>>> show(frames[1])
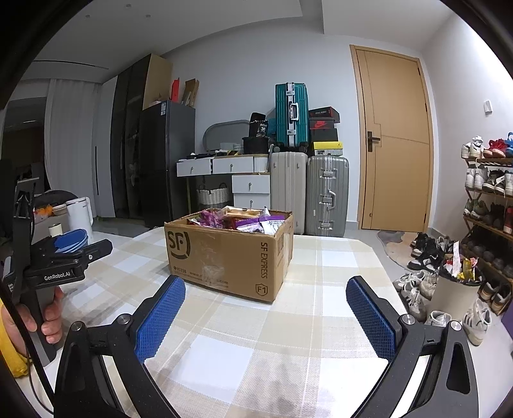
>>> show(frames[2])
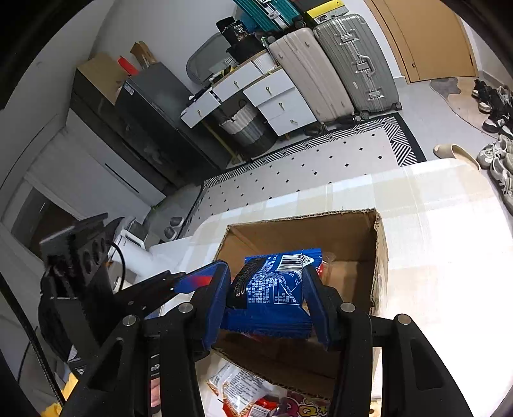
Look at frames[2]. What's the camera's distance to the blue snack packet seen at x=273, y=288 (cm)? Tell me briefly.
Around 11 cm.
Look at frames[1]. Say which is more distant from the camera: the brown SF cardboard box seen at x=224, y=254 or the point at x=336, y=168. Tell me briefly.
the point at x=336, y=168
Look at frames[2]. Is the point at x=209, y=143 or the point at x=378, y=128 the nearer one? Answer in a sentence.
The point at x=378, y=128 is closer to the camera.
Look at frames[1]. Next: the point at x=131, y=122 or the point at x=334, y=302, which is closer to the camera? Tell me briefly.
The point at x=334, y=302.
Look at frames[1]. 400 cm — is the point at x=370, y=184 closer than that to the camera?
yes
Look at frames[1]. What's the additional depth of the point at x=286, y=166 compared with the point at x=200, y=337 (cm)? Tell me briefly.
177 cm farther.
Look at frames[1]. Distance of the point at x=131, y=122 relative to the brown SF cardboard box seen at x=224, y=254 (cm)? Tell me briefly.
About 308 cm, straight-line.
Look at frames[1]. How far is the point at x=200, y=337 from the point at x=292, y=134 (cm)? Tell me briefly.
About 212 cm.
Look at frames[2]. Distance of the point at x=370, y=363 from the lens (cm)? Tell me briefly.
Somewhere near 4 cm.
